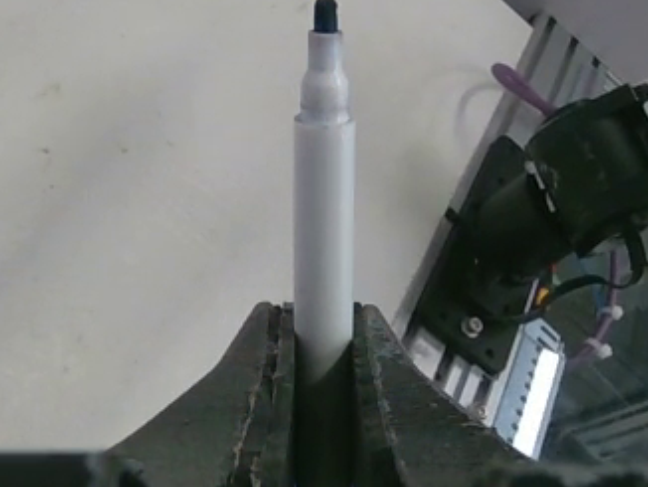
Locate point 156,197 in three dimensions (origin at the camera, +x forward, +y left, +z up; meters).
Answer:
(0.427, 0.092, 0.025)

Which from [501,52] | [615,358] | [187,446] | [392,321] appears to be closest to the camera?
[187,446]

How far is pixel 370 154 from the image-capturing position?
53.1 centimetres

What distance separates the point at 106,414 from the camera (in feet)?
1.188

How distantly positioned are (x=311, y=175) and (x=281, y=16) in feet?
1.507

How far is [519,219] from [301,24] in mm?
206

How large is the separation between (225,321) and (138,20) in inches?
7.75

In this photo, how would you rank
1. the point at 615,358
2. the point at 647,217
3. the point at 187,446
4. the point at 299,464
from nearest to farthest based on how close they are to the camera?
the point at 187,446, the point at 299,464, the point at 647,217, the point at 615,358

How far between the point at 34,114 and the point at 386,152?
0.235 metres

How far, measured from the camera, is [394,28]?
0.606m

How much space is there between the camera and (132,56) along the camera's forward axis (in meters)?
0.461

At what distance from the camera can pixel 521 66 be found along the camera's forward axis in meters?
0.680

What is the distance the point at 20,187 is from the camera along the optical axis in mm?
389

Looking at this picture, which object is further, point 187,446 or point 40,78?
point 40,78

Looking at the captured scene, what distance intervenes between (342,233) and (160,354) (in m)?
0.293

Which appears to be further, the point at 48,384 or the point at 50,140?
the point at 50,140

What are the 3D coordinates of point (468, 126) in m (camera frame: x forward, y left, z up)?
(0.600, -0.111, 0.091)

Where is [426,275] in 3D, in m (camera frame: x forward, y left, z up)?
(0.509, -0.067, -0.021)

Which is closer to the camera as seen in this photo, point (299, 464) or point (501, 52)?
point (299, 464)

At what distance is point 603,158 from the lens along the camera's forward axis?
0.438 m

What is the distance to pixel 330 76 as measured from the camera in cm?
10.9

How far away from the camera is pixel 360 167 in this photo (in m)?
0.520
